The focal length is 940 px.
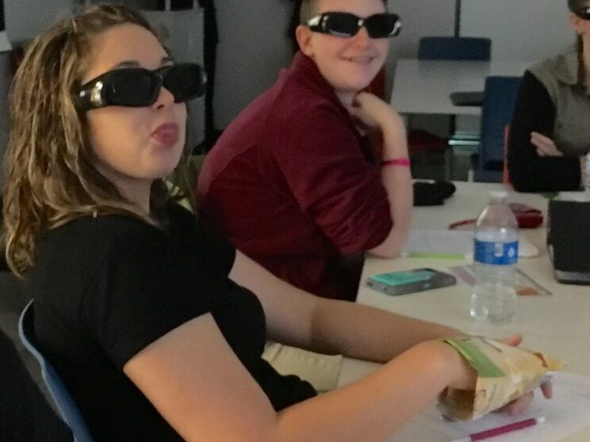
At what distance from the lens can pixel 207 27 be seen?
695 cm

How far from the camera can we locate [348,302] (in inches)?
70.1

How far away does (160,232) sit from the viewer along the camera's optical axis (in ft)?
4.17

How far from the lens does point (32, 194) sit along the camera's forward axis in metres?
1.31

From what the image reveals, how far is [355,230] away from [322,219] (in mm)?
85

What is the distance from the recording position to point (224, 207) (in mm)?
2122

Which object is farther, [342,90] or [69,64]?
[342,90]

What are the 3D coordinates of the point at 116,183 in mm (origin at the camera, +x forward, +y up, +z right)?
(1388, 56, -267)

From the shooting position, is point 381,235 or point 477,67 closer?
point 381,235

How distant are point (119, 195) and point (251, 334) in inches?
11.5

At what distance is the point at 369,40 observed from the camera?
7.28ft

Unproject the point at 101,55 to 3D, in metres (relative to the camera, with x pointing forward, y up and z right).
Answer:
(1.39, 0.25, -0.29)

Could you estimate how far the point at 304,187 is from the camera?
2.04 m

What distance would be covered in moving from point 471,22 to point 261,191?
542 centimetres

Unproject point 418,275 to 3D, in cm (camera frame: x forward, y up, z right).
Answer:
(186, -10, 24)

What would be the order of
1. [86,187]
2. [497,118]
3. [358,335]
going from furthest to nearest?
[497,118]
[358,335]
[86,187]

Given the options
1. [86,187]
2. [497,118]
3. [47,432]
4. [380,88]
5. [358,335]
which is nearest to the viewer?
[47,432]

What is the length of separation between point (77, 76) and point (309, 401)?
23.4 inches

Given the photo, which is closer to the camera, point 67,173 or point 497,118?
point 67,173

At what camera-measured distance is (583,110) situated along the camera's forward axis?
2.80 metres

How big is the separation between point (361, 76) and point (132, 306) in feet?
4.00

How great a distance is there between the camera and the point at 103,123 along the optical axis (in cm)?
137

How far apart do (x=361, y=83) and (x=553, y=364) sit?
1055 mm
